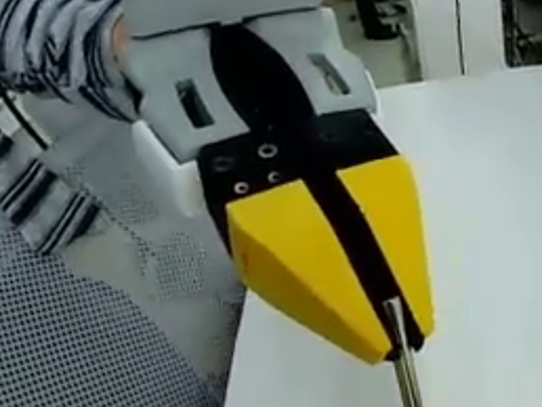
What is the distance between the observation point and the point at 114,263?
0.28 m

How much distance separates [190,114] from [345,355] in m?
0.17

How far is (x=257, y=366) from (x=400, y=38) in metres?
3.52

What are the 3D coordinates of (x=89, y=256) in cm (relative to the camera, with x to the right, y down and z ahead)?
(-11.9, 3.1, 26.9)

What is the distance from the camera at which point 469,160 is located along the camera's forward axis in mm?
346

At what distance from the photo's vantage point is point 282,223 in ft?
0.33

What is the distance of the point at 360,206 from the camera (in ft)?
0.35

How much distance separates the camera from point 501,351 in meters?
0.20

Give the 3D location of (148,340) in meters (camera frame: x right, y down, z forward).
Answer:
(-0.081, 0.083, 0.266)

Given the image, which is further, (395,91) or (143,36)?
(395,91)

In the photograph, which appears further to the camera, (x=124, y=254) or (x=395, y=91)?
(x=395, y=91)

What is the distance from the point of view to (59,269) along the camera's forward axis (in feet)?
0.83

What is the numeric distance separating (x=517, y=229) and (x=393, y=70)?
9.014 ft

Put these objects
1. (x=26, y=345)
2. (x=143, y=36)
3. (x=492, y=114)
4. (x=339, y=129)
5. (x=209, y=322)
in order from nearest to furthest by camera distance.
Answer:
1. (x=339, y=129)
2. (x=143, y=36)
3. (x=26, y=345)
4. (x=209, y=322)
5. (x=492, y=114)

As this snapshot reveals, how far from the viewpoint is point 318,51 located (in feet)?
0.48

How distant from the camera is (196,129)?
122mm

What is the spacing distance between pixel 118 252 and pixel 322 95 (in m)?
0.20

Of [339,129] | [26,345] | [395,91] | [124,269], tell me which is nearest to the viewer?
[339,129]

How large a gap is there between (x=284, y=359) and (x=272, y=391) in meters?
0.02

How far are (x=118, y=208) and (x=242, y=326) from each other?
11.8 cm

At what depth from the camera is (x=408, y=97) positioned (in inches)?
19.17

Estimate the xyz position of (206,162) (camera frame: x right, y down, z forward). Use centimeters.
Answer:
(-1.7, -1.1, 11.4)
